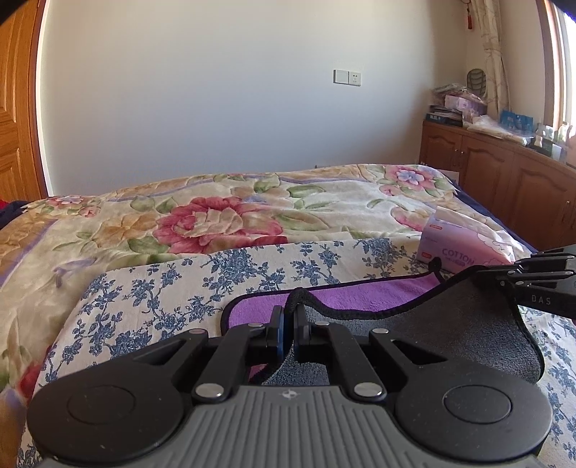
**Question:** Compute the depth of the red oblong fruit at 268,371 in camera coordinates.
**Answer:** not in frame

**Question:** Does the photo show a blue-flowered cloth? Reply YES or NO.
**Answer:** YES

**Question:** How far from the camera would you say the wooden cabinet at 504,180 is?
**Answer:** roughly 95.2 cm

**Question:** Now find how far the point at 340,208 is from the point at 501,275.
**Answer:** roughly 42.5 cm

